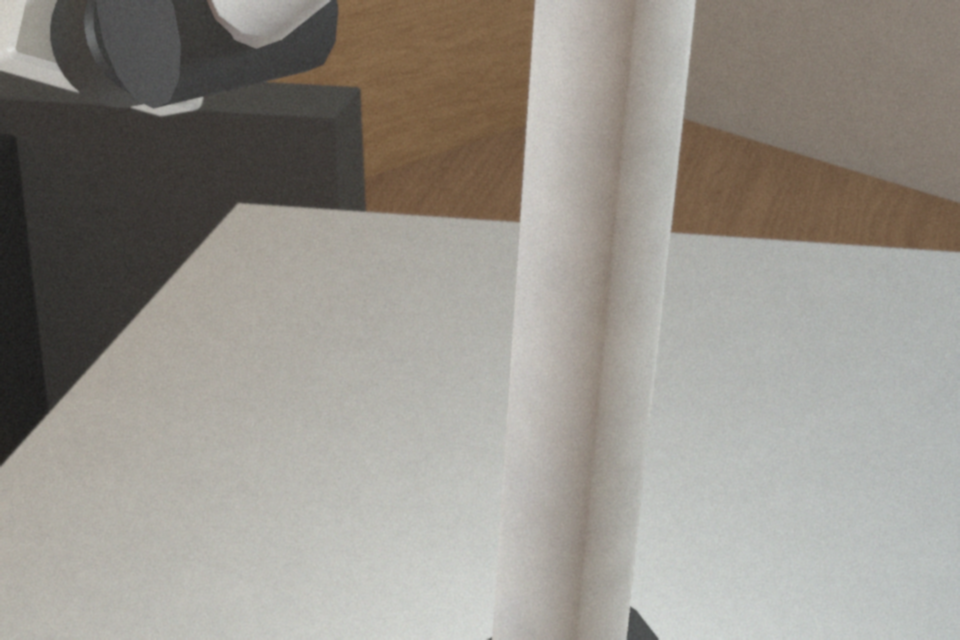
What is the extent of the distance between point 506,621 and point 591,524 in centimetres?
6.4

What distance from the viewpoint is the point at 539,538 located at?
0.781 m

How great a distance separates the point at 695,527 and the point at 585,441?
2.045 feet

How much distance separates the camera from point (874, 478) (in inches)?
55.84

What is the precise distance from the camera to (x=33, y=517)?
1.391 m

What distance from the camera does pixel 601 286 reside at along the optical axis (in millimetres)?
724

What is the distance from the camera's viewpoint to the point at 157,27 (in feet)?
2.726

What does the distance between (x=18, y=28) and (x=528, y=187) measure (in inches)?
13.19

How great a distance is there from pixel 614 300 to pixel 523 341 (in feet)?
0.137

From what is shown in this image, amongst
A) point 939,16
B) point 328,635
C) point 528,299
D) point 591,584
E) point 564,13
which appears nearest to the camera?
point 564,13

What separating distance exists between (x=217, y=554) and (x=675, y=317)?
1.574ft

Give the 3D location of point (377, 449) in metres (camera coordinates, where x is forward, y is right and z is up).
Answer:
(1.469, -0.072, -0.091)

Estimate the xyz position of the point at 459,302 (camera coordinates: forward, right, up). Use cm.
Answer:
(169.7, -1.7, 1.4)

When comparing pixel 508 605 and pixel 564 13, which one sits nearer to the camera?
pixel 564 13

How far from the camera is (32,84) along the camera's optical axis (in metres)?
3.006

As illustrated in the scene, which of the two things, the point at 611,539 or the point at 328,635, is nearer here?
the point at 611,539

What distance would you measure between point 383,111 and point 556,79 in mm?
3662

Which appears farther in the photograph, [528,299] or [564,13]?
[528,299]

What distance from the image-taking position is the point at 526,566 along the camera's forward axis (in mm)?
790

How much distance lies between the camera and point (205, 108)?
289.8 centimetres

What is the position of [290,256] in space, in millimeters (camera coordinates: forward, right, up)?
(1791, -162, 54)

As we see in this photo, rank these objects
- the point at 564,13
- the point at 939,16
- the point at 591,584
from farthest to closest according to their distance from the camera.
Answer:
the point at 939,16 → the point at 591,584 → the point at 564,13

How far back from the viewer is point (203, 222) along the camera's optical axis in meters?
2.970
